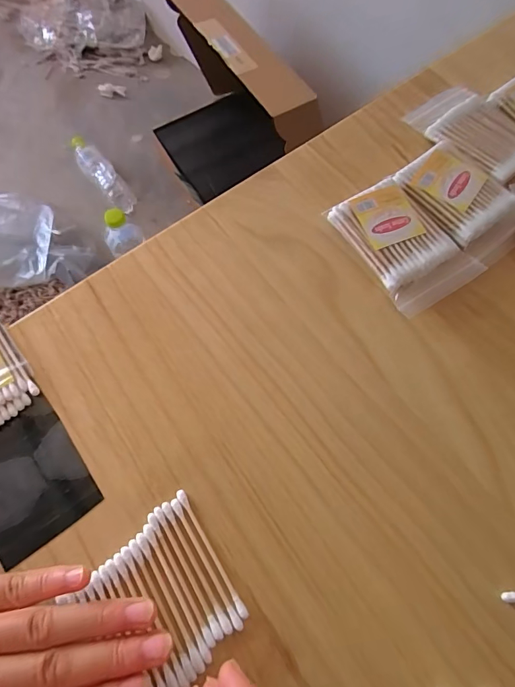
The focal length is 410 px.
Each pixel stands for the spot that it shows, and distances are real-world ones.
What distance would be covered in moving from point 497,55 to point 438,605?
413 millimetres

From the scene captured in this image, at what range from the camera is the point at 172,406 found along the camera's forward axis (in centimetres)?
24.9

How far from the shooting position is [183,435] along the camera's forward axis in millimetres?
243

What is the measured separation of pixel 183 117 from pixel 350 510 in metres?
0.958

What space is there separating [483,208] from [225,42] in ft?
1.787

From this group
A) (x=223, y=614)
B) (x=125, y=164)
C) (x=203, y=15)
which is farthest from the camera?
(x=125, y=164)

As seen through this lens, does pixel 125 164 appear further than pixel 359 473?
Yes

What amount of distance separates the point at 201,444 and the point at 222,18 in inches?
28.04

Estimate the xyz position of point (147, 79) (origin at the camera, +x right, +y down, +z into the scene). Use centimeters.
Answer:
(-29.3, -70.3, 109.0)

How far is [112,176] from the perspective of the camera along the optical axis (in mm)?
952

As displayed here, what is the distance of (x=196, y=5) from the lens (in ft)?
2.180

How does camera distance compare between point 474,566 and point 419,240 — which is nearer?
point 474,566

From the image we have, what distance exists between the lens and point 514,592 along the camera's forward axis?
8.38 inches

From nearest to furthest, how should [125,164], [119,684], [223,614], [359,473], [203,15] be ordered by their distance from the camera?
1. [119,684]
2. [223,614]
3. [359,473]
4. [203,15]
5. [125,164]

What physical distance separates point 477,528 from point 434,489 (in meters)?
0.029

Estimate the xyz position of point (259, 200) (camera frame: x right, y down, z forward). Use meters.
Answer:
(0.001, -0.107, 0.305)

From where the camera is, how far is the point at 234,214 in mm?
301

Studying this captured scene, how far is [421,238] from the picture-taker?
0.272 meters

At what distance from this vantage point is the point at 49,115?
104.3 centimetres

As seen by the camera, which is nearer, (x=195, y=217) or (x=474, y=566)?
(x=474, y=566)

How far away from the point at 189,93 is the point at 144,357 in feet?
3.209

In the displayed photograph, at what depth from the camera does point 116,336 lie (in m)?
0.266

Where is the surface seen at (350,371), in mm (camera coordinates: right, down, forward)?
(58, 17, 254)
